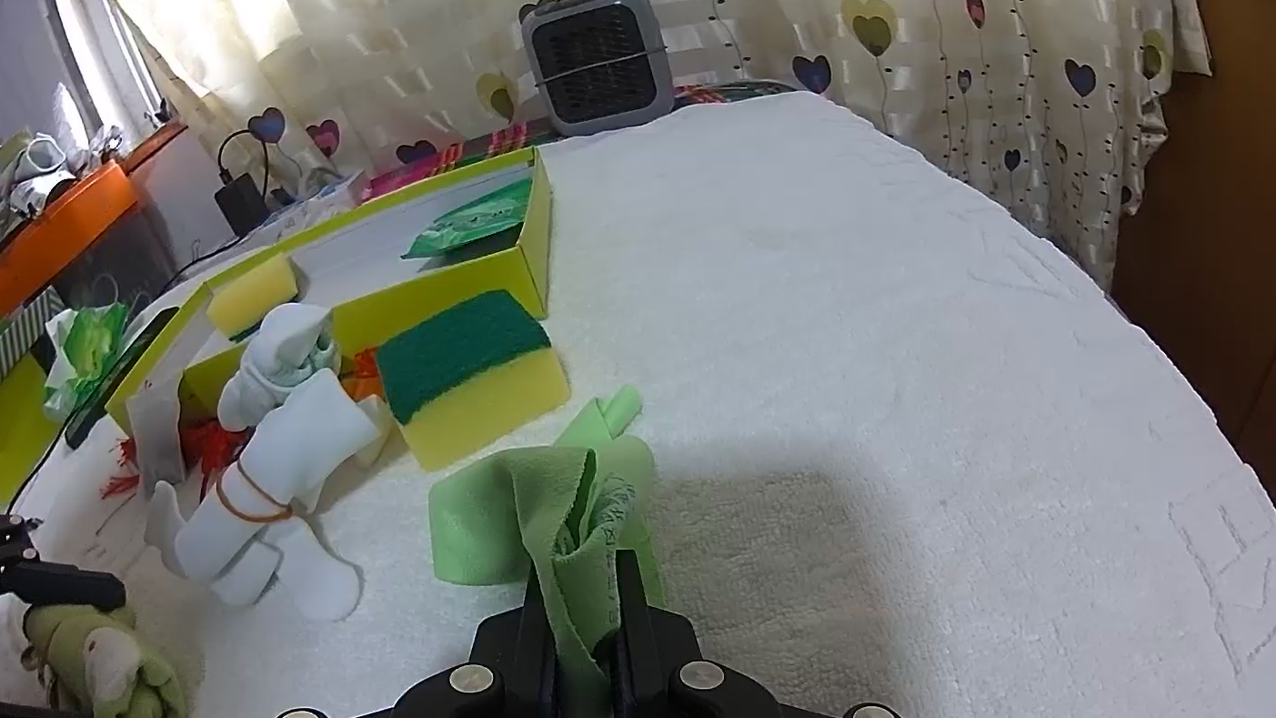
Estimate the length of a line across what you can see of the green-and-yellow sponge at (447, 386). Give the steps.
Real span ≈ 5.3 cm
Endpoints: (393, 415), (546, 335)
Span in pixels = √((546 - 393)² + (415 - 335)²) = 173 px
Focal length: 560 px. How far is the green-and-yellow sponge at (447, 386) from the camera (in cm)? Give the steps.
Depth = focal length · real span / span in pixels = 560 · 5.3 / 173 = 17.2 cm
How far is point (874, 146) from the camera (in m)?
0.287
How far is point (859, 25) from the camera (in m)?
0.449
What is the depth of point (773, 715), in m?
0.068
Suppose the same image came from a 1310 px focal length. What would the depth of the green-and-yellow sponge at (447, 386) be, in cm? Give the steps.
Depth = focal length · real span / span in pixels = 1310 · 5.3 / 173 = 40.1 cm
